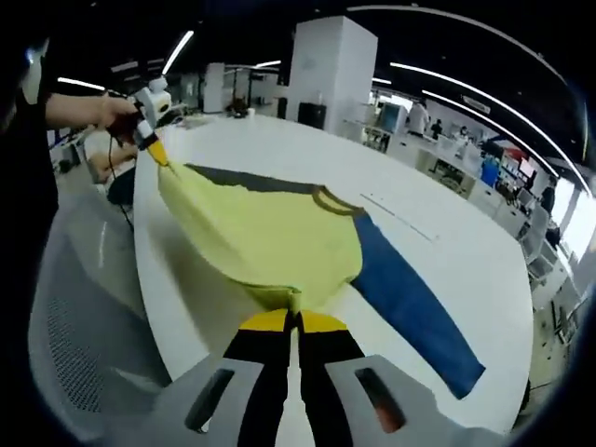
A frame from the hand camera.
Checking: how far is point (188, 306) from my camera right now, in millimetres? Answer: Approx. 228 mm
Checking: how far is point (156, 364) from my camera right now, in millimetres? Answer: Approx. 151 mm
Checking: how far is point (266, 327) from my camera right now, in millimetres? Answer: Approx. 87 mm
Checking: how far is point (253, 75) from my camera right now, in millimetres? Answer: Approx. 4717 mm
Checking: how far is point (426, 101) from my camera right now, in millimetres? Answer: Approx. 4280 mm
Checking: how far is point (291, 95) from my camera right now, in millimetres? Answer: Approx. 2919 mm
